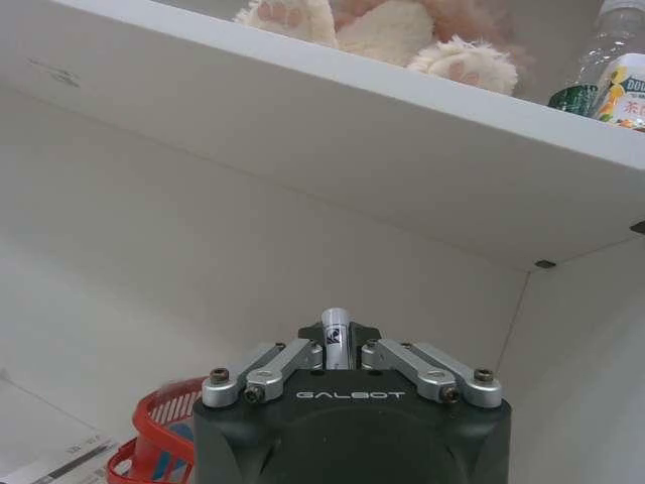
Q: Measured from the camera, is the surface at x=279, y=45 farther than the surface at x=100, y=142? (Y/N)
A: N
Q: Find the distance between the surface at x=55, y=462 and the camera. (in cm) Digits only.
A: 31.6
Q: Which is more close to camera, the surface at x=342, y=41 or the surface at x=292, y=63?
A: surface at x=292, y=63
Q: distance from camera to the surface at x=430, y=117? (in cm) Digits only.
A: 19.9
